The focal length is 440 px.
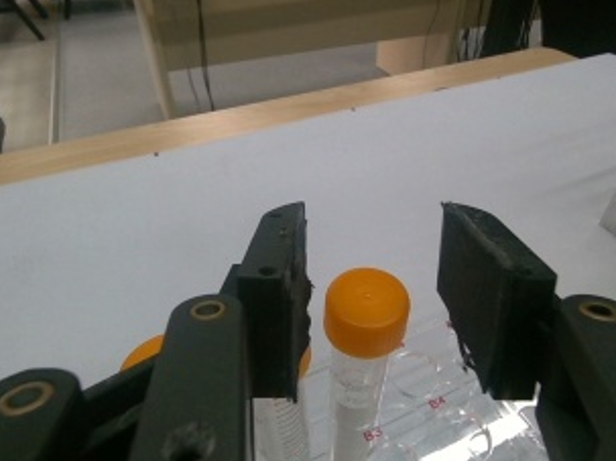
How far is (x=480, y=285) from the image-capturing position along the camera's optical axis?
0.08 m

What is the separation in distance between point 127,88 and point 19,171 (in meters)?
2.08

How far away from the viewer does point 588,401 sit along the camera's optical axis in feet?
0.18

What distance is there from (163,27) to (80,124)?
80.5cm

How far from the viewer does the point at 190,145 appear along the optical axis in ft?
1.46

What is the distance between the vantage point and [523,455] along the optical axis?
0.19 metres

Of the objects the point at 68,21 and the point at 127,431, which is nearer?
the point at 127,431

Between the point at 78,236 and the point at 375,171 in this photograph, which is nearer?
the point at 78,236

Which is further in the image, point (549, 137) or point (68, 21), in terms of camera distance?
point (68, 21)

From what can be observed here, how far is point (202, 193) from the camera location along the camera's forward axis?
350 millimetres

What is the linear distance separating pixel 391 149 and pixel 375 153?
0.057 feet

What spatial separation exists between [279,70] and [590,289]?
2266 mm

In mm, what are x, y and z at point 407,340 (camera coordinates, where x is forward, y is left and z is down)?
(241, -55, 60)

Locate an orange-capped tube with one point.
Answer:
[364, 346]

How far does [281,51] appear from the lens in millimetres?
1557

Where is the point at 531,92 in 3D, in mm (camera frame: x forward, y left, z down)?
(485, -253, -156)

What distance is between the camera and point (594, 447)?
0.196 feet

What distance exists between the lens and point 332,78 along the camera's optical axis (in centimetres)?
223.3
